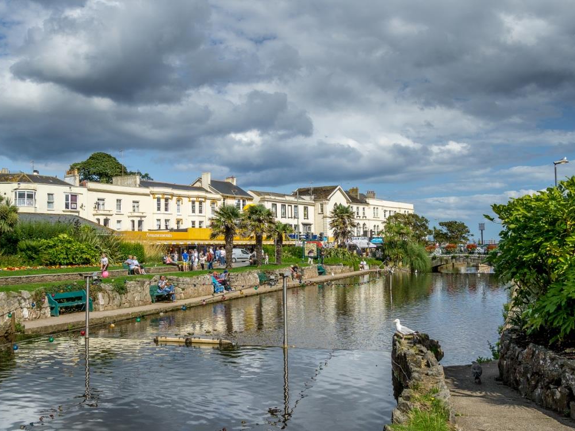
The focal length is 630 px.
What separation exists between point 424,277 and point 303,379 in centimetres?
5124

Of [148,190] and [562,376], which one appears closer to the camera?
[562,376]

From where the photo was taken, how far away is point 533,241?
13.2 meters

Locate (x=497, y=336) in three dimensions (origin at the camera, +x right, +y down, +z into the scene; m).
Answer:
(7.90, 4.58, 24.63)

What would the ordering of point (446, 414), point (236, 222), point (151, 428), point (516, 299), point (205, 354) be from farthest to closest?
point (236, 222)
point (205, 354)
point (516, 299)
point (151, 428)
point (446, 414)

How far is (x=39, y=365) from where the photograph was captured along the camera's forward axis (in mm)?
16561

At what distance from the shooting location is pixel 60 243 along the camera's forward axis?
36469 mm

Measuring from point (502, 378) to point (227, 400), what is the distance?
18.9 feet

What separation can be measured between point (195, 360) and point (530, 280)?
29.4 feet

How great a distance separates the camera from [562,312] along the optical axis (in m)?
11.4

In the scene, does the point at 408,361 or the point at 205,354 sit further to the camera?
the point at 205,354

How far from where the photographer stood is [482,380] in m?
13.8

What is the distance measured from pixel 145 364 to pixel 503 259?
31.3ft

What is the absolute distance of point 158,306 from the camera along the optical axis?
3011 centimetres

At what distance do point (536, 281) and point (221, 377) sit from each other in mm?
7569

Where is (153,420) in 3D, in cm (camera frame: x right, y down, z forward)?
(-255, 390, 1188)

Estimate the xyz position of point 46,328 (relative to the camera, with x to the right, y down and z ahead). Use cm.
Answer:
(-865, 408, 2211)

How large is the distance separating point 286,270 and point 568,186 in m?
38.7

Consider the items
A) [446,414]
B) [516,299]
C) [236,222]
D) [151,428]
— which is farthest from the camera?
[236,222]

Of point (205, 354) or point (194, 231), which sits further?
point (194, 231)

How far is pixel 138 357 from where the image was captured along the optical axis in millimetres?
18031

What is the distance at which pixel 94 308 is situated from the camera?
2739 cm

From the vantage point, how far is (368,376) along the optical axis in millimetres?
16334
